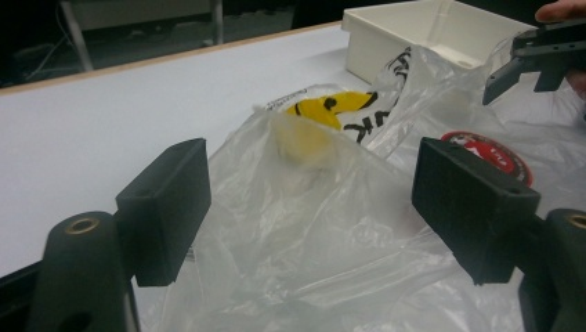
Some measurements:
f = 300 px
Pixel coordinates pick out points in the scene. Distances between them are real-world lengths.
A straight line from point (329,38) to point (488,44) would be 27.5 cm long.
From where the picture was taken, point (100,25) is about 142.7 cm away.
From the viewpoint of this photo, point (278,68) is 44.4 cm away.
